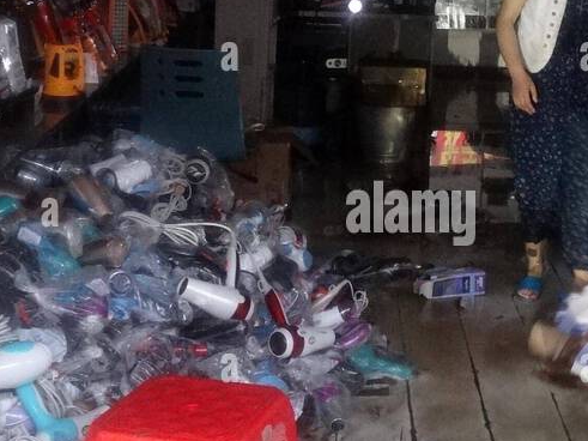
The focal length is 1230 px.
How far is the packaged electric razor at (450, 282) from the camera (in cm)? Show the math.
Edge pixels: (415, 285), (485, 283)
Real size across the view ≈ 29.0 cm
Size in the image = √((485 - 415)² + (285 - 283)²) = 70 px
Distance = focal length × real size / size in the image = 1230 × 29.0 / 70 = 509.6 cm
